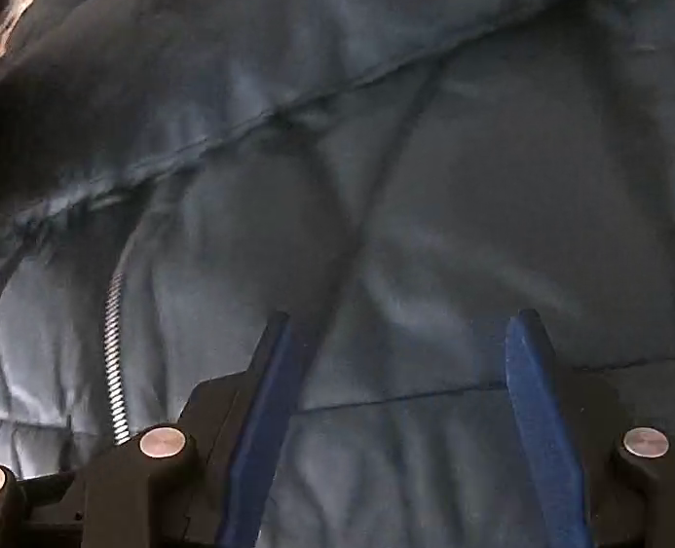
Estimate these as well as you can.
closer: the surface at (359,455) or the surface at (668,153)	the surface at (668,153)
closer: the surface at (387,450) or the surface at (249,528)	the surface at (249,528)
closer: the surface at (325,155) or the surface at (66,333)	the surface at (325,155)
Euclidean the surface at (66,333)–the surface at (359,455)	0.16 m
